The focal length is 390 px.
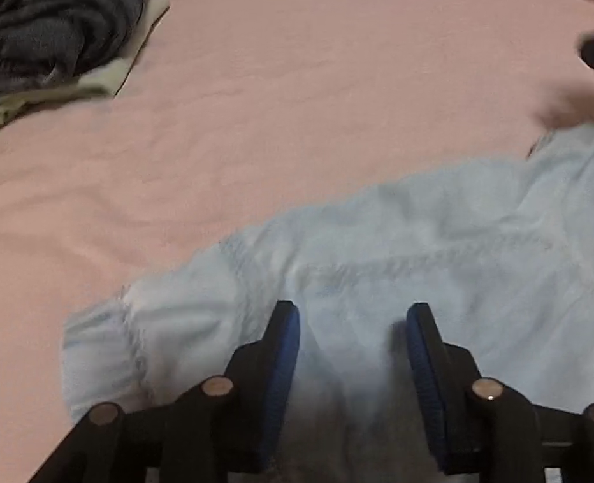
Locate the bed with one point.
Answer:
[357, 67]

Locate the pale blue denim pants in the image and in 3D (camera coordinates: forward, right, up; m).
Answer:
(482, 282), at (0.129, 0.067, -0.016)

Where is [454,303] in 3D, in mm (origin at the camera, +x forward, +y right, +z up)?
(126, 54, -22)

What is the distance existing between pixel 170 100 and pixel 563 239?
0.235m

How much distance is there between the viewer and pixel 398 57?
0.251 metres

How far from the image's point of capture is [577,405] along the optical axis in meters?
0.099

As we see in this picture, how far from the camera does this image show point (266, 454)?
0.073 m

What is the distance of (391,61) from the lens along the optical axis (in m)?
0.248

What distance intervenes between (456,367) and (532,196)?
4.16 inches

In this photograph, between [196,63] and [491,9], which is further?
[491,9]

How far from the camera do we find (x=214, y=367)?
0.393 feet

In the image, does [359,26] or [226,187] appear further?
[359,26]

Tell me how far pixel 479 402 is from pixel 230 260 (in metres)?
0.097

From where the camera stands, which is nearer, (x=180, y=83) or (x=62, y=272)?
(x=62, y=272)

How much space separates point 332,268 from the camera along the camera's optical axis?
136 mm

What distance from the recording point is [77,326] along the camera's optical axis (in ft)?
0.428

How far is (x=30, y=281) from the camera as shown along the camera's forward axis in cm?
15.5

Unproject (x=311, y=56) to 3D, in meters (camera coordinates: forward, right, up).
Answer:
(0.253, 0.007, 0.130)

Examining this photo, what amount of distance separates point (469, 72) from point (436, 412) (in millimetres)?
246
